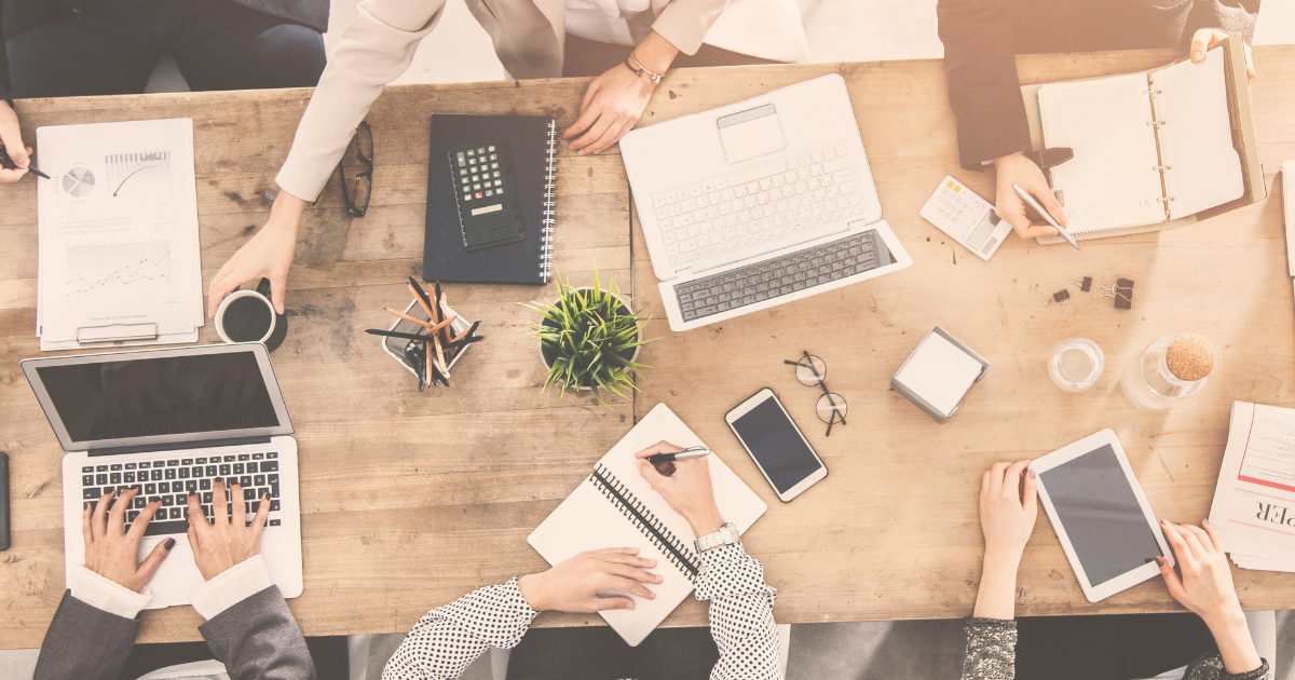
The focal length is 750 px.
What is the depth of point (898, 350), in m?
1.00
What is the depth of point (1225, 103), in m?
0.93
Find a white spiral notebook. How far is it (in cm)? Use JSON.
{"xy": [642, 520], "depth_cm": 99.1}
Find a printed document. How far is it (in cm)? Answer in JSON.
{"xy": [117, 234], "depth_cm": 101.1}
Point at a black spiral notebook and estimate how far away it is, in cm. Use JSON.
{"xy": [473, 196], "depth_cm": 100.1}
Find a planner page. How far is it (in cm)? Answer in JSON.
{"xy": [1197, 135], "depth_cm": 95.0}
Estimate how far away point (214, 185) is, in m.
1.03
